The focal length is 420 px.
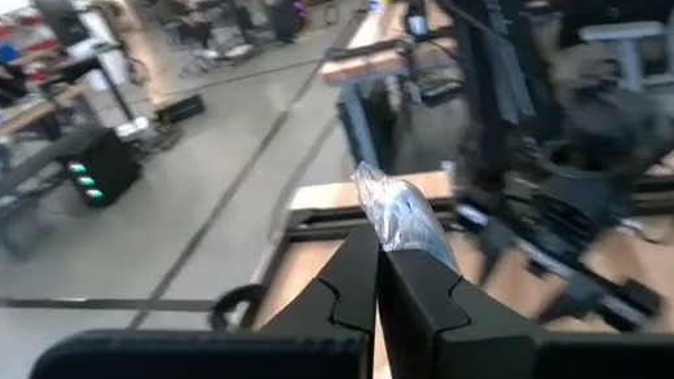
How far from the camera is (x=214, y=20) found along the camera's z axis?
503.2 centimetres

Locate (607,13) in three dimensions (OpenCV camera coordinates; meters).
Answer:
(0.934, -0.608, 1.420)

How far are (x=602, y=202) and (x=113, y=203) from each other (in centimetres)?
370.8

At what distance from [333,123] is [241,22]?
2492 mm

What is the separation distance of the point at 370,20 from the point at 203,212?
1711 millimetres

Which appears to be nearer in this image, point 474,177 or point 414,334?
point 414,334

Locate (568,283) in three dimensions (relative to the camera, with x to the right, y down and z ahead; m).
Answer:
(0.196, 0.080, 0.356)

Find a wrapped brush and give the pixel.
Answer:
(405, 216)

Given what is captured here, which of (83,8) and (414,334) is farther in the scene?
(83,8)

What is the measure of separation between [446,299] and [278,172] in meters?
3.034

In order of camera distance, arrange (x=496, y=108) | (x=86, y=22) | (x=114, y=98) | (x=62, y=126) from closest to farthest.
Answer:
(x=496, y=108) → (x=62, y=126) → (x=86, y=22) → (x=114, y=98)

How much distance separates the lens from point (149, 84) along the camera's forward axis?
453.2cm

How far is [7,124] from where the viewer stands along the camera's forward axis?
2862 mm

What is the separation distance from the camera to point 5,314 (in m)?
2.589

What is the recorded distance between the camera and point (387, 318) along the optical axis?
0.089 m

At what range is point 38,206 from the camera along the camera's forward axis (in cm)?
358.4

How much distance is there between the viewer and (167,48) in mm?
5101

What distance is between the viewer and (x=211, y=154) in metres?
3.706
